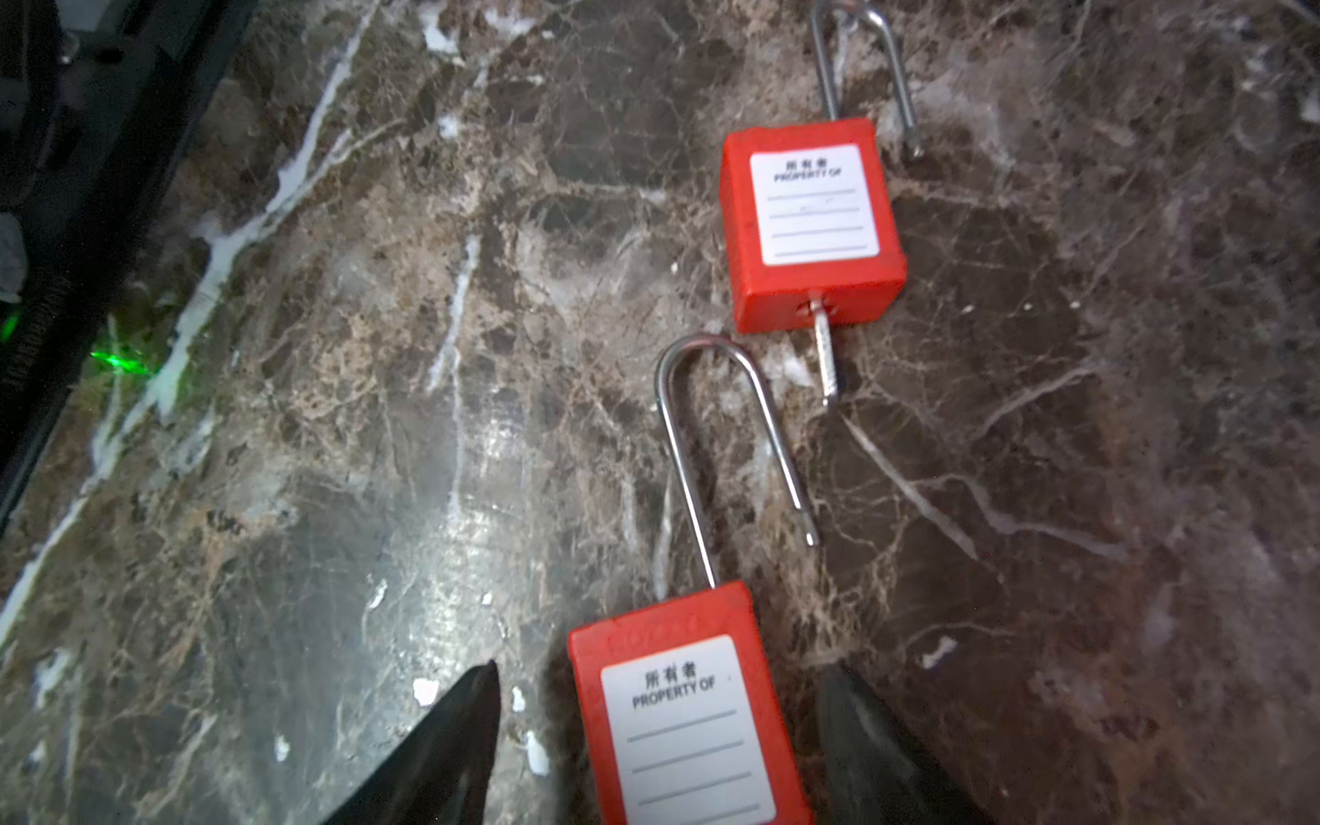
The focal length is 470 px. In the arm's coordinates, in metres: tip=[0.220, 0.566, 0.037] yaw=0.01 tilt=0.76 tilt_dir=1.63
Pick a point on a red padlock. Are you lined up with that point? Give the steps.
Red padlock: pixel (689, 749)
Where the gripper would land if lowered vertically: (649, 690)
Gap right in the image ≈ 0.007 m
Gap up in the image ≈ -0.009 m
Image right, in the arm's axes = (cos(yaw), sin(yaw)) = (cos(0.01), sin(0.01)) = (1.000, 0.010)
Image up, in the arm's axes = (-sin(yaw), cos(yaw)) = (-0.010, 1.000)
Move = gap right · image right + gap up · image up = 0.007 · (1.000, 0.010) + (-0.009) · (-0.010, 1.000) = (0.007, -0.009) m
Goal = tip + move = (0.220, 0.566) + (0.007, -0.009) = (0.227, 0.557) m
Distance to move = √(0.007² + (-0.009)²) = 0.011 m
Lined up (within 0.02 m)? 0.011 < 0.02, so yes
